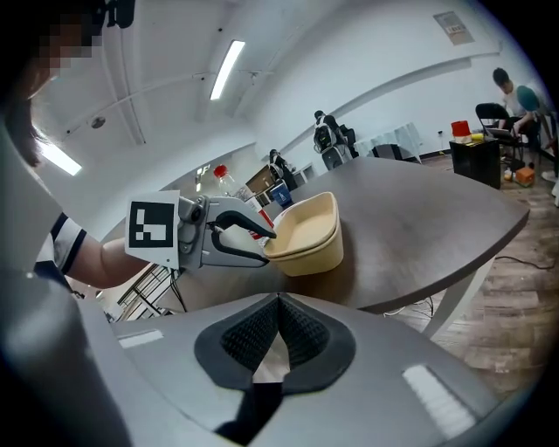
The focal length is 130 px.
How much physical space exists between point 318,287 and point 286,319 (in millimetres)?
85

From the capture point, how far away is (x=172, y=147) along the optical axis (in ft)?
7.690

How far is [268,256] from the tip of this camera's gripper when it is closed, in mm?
81

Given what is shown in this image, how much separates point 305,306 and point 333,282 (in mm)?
89

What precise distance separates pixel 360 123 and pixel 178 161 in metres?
4.010

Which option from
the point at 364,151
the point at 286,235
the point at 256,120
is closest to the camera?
the point at 286,235

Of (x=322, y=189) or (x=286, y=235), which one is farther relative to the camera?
(x=322, y=189)

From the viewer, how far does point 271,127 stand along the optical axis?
3.115m

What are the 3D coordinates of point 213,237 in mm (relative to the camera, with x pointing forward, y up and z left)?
(182, -18, 97)

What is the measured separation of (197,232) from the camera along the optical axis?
16.8 cm

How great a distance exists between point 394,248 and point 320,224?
0.481 feet

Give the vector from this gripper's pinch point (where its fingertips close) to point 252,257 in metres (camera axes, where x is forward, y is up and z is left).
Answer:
(0.090, 0.003, 0.034)

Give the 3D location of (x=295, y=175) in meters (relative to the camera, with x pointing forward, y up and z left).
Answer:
(3.358, 1.315, -0.429)

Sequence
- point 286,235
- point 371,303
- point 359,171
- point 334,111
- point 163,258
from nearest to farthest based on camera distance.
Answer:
point 371,303 → point 163,258 → point 286,235 → point 359,171 → point 334,111

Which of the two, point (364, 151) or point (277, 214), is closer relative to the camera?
point (277, 214)

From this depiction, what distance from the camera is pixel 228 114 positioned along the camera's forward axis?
3.051 meters

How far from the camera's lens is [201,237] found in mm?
172

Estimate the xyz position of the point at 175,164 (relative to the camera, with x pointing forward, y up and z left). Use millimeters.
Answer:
(2445, 1419, 2407)

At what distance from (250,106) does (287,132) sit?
1.451 m

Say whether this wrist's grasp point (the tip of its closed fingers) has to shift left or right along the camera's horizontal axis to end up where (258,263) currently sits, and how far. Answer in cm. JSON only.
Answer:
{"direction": "left", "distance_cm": 2.6}

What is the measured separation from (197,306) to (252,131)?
4529 millimetres

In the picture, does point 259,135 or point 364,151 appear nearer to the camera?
point 364,151

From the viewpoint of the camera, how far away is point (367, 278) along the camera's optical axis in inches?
4.92

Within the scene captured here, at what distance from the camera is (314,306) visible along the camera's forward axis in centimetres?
7.6

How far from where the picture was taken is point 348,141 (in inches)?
84.63

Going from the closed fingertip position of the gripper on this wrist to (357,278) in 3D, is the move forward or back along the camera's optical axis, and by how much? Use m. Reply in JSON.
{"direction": "forward", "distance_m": 0.026}

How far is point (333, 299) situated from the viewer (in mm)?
130
